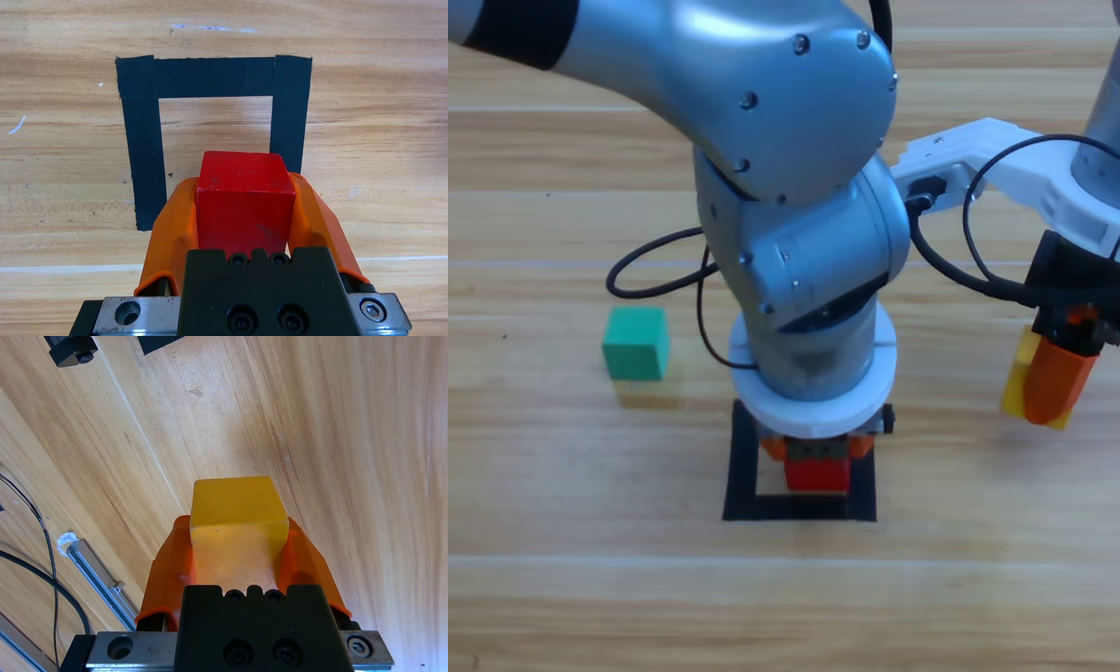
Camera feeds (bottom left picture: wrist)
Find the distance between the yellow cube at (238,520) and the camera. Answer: 0.115m.
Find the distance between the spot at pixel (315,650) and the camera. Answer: 0.064m.
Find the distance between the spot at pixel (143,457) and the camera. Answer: 0.228m.
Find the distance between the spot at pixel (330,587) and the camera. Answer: 0.097m.
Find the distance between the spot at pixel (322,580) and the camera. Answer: 0.098m.
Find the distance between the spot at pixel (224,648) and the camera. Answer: 0.065m.
